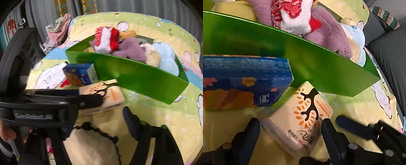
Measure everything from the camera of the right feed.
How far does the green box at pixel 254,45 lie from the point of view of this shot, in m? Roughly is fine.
Estimated at 0.09 metres.
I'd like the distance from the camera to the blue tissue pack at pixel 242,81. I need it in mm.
It's roughly 77 millimetres from the lens.
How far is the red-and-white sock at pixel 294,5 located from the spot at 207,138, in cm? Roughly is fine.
Roughly 14 centimetres.
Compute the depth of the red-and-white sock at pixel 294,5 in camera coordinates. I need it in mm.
101 millimetres or so.
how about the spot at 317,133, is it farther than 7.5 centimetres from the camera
Yep.
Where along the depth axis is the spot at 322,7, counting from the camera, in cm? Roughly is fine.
16 centimetres from the camera.
